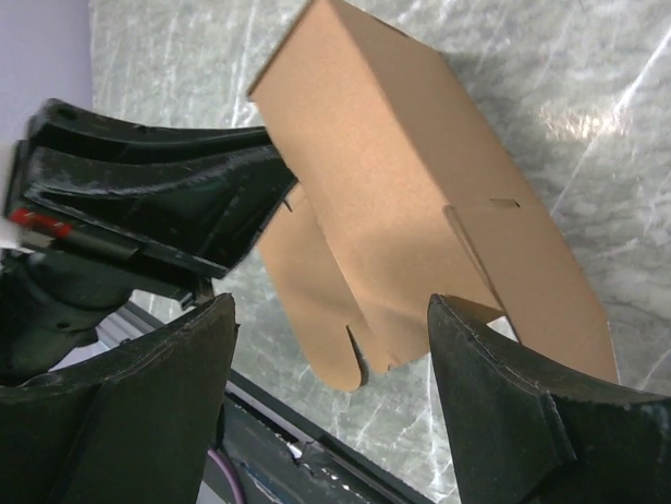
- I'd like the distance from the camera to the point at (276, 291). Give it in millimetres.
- 375mm
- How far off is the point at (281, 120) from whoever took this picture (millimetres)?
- 194mm
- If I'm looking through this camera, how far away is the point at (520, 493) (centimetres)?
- 7.1cm
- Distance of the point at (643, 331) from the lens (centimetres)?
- 19.1cm
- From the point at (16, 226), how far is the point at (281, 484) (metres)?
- 0.329m
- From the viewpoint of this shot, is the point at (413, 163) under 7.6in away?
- yes
